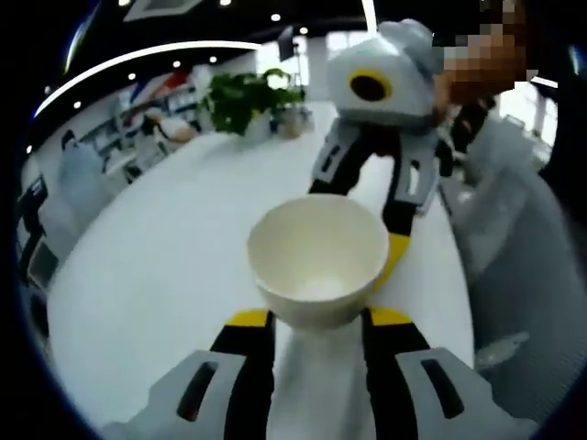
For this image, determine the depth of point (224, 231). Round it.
Approx. 30 centimeters.
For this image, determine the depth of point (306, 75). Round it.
Approx. 416 centimeters.
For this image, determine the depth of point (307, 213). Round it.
Approx. 12 centimeters.
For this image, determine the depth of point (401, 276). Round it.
Approx. 22 centimeters.
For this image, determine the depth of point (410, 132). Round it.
Approx. 13 centimeters.
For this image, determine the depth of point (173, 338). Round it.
Approx. 16 centimeters.
